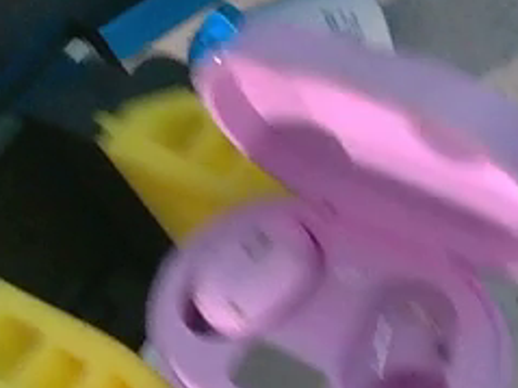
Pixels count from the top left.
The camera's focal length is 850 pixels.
If the gripper were lined up over the lid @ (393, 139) but meant to reach the earbud @ (259, 274), which way should it shift in the image, left or right?
A: left
B: right
Answer: A
Which way should a wrist camera swing, left or right, to re-center its view from the earbud @ (259, 274) to the lid?
A: left
B: right
Answer: B
Which is nearer to bumping into the top border of the picture: the earbud @ (259, 274) or the lid?
A: the earbud
B: the lid
Answer: B
